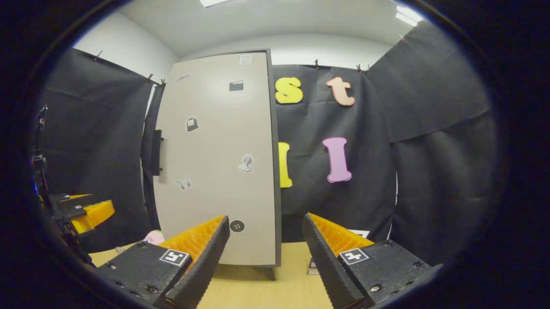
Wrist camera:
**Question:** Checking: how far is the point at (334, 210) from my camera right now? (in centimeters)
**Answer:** 97.1 centimeters.

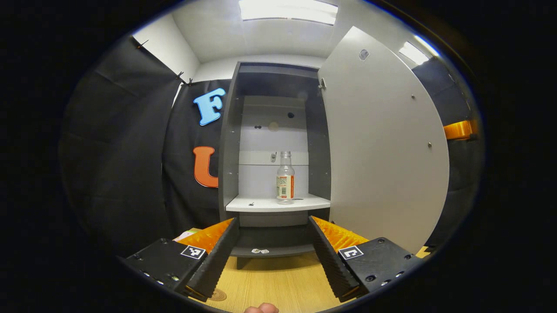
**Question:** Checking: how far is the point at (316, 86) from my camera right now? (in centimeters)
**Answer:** 53.0 centimeters.

